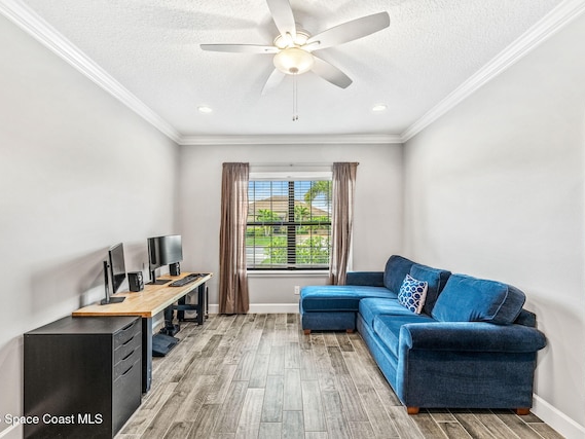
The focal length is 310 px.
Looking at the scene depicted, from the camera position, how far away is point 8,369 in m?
1.88

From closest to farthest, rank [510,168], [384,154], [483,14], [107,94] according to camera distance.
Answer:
1. [483,14]
2. [510,168]
3. [107,94]
4. [384,154]

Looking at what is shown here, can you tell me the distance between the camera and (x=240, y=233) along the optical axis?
4.75 metres

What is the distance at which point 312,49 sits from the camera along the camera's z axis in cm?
215

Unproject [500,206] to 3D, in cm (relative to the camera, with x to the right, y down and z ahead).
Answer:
(171, -11, 259)

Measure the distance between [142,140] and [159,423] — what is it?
291cm

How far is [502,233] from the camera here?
2.56m

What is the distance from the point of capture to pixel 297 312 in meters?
4.87

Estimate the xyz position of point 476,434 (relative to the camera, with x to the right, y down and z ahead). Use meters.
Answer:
(1.21, 1.41, 2.06)

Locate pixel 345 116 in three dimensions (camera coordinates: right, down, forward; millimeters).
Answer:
(671, -1291, 3932)

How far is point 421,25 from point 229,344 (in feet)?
11.5

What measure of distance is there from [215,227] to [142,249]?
4.42 feet

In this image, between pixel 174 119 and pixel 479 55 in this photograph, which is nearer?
pixel 479 55

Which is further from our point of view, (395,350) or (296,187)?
(296,187)

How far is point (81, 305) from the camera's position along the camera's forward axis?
2599mm

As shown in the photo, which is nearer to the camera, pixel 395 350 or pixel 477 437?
pixel 477 437

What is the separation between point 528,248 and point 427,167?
195cm

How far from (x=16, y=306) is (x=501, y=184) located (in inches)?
141

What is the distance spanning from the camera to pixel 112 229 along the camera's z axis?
304 centimetres

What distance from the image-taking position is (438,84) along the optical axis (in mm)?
3029

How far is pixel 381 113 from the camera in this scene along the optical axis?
384cm

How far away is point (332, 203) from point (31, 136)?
3645 millimetres

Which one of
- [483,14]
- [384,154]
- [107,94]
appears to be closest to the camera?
[483,14]
